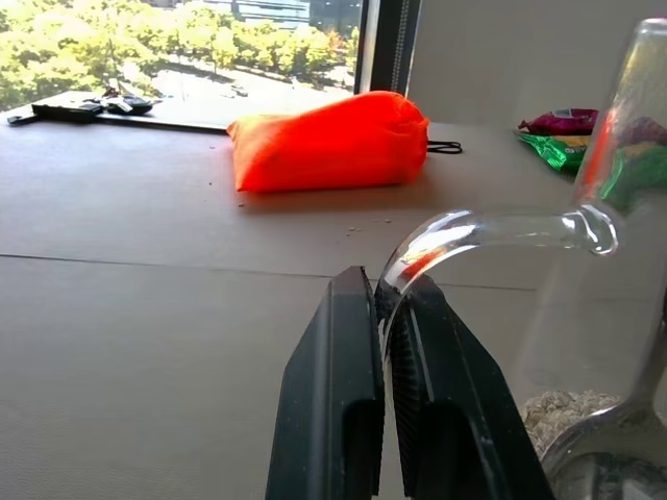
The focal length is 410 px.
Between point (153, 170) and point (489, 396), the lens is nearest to point (489, 396).
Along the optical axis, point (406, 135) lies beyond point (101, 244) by 0.10 meters.
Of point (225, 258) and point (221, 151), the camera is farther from point (221, 151).
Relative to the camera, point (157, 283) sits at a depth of 0.19 meters.
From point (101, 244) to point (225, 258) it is 0.07 meters.
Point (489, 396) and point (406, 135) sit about 0.28 meters from each other.
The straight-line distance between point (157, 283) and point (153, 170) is 0.16 meters.
